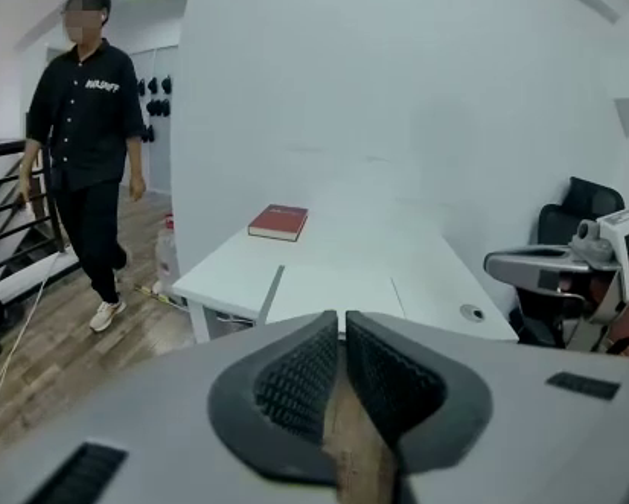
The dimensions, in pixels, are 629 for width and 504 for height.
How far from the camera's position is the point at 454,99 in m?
0.652

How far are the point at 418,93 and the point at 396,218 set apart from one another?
1.697ft

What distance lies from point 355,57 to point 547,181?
40.08 inches

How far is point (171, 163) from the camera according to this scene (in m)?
1.006

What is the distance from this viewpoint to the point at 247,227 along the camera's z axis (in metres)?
0.760

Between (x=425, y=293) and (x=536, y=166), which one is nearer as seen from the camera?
(x=425, y=293)

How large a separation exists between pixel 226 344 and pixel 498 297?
4.493 feet

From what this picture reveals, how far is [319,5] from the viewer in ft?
1.878

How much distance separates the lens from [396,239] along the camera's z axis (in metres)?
0.852

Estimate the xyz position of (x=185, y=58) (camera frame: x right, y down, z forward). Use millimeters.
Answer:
(-635, -852, 756)

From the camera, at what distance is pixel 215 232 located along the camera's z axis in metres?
1.124

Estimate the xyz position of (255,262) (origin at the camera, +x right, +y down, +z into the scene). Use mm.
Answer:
(-162, 31, 632)

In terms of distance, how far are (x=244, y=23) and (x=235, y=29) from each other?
1.91 inches

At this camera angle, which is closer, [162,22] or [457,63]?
[457,63]

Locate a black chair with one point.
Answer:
(581,215)

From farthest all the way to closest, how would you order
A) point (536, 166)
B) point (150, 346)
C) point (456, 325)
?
point (150, 346), point (536, 166), point (456, 325)

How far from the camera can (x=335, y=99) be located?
0.746 meters

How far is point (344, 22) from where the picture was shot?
1.942 ft
